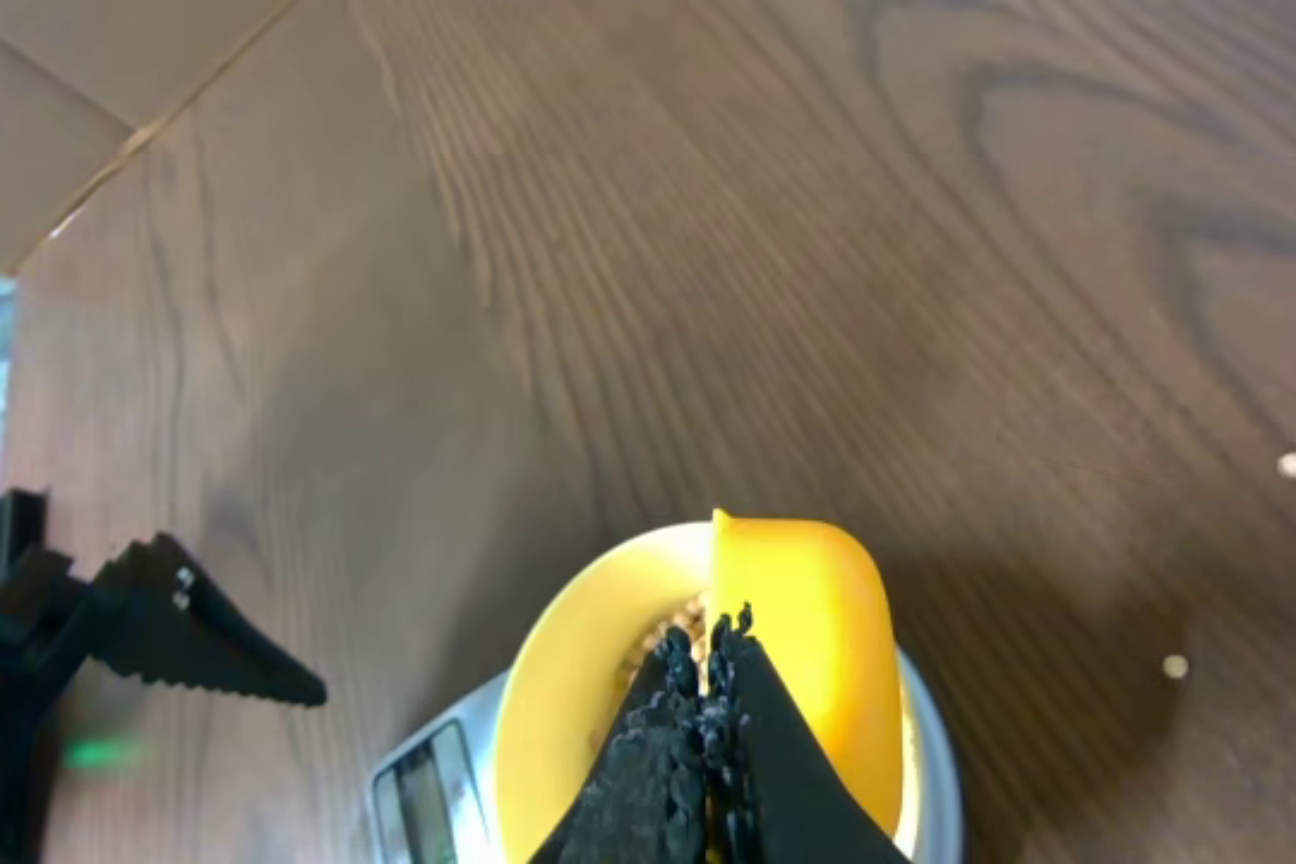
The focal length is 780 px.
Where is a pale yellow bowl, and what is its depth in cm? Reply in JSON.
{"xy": [649, 574], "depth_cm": 23.9}
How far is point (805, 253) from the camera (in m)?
0.35
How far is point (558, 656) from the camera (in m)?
0.24
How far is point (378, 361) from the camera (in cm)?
45.8
